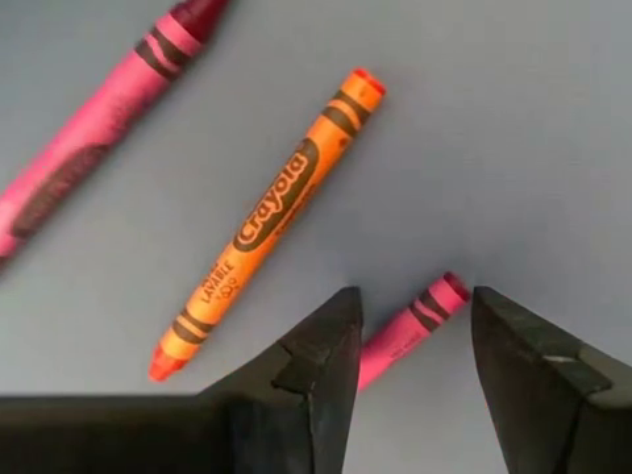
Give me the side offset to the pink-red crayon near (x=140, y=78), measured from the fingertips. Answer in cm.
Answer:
left 5.7 centimetres
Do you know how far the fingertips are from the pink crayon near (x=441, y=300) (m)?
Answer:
0.011 metres
